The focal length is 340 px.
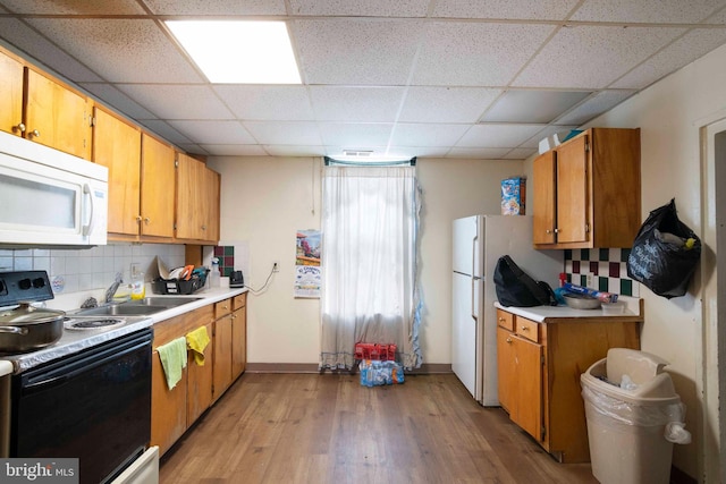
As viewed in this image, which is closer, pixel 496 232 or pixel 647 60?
pixel 647 60

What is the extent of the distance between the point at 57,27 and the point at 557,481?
3.45 m

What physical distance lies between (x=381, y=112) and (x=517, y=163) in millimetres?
1947

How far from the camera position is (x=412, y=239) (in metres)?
3.51

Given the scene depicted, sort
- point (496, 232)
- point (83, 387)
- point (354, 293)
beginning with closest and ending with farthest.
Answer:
1. point (83, 387)
2. point (496, 232)
3. point (354, 293)

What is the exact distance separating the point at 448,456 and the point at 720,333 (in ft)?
5.23

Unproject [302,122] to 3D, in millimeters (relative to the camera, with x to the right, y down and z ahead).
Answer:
(-474, -930, 2633)

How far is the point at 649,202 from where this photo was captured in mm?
2037

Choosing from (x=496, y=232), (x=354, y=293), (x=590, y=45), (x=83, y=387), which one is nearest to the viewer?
(x=83, y=387)

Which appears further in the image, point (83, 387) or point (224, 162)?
point (224, 162)

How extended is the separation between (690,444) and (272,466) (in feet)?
7.51

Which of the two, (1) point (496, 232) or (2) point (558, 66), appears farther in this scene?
(1) point (496, 232)

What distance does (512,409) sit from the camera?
2469 mm

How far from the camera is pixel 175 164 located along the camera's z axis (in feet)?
8.81

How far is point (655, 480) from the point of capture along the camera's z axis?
1.67 m

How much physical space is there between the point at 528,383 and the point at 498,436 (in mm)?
463

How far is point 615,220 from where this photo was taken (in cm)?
209

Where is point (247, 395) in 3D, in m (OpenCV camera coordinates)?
(-1.02, 1.36, 3.00)

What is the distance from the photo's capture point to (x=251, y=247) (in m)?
3.57

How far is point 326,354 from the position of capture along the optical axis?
3486mm

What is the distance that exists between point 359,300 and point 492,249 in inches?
56.5

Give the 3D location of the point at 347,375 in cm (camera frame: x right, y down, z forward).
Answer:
(-16, 138, 347)

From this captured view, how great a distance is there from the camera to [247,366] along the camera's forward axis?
3551 mm
